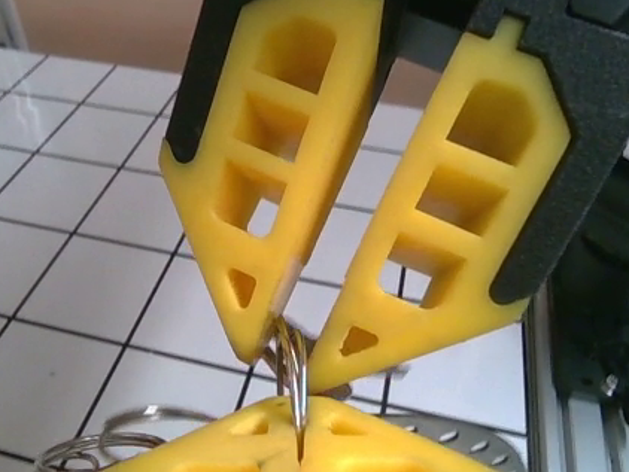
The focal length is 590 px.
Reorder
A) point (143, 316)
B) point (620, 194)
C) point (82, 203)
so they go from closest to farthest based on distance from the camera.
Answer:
point (620, 194) → point (143, 316) → point (82, 203)

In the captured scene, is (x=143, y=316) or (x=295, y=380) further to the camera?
(x=143, y=316)

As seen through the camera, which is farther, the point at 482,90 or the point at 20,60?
the point at 20,60

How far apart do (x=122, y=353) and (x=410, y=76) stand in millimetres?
507

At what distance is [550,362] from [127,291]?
341mm

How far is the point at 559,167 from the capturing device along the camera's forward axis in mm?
84

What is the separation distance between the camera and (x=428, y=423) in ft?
1.372

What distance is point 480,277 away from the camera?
0.089m

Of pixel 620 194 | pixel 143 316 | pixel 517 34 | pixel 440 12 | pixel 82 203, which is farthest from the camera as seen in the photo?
pixel 82 203

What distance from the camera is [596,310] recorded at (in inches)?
18.07

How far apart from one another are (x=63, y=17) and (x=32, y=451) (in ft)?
2.059

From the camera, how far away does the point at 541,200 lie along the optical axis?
0.085 m

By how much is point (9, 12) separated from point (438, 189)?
895 millimetres

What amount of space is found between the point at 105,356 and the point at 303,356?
0.392 meters

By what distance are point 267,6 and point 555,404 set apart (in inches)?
16.54

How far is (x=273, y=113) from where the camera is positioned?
0.308ft

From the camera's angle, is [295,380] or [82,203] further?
[82,203]

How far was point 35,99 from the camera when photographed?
68.8cm

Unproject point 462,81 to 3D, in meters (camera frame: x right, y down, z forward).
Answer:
(0.021, -0.022, 0.084)

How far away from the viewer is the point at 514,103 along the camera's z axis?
0.281ft

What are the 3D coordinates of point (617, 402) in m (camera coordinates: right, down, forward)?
(0.216, 0.119, 0.434)

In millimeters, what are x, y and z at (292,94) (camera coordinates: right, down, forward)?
(-3, -22, 89)

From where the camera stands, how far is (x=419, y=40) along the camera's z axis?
12.7 cm
